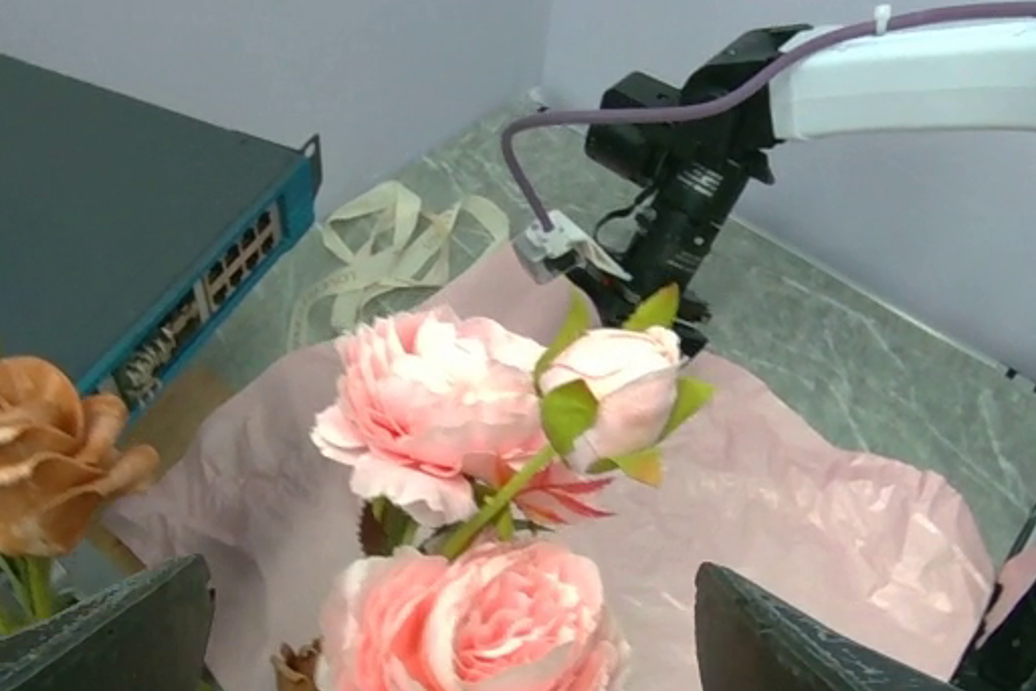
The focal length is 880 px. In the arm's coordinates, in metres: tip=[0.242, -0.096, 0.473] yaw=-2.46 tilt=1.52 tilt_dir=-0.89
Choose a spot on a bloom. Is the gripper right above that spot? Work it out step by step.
Bloom: at (471, 669)
Where the gripper would land: (441, 673)
Error right in the picture ≈ 0.005 m
Error up in the picture ≈ 0.002 m
Picture right, in the arm's axes = (cos(yaw), sin(yaw)) = (cos(-2.46), sin(-2.46)) = (-0.777, -0.630)
Picture up, in the arm's axes = (-sin(yaw), cos(yaw)) = (0.630, -0.777)
Move = error right × picture right + error up × picture up = 0.005 × (-0.777, -0.630) + 0.002 × (0.630, -0.777) = (-0.003, -0.005) m
New position = tip + move = (0.242, -0.096) + (-0.003, -0.005) = (0.239, -0.101) m
Distance to move = √((-0.003)² + (-0.005)²) = 0.006 m
Lined up (within 0.02 m)? 0.006 < 0.02, so yes
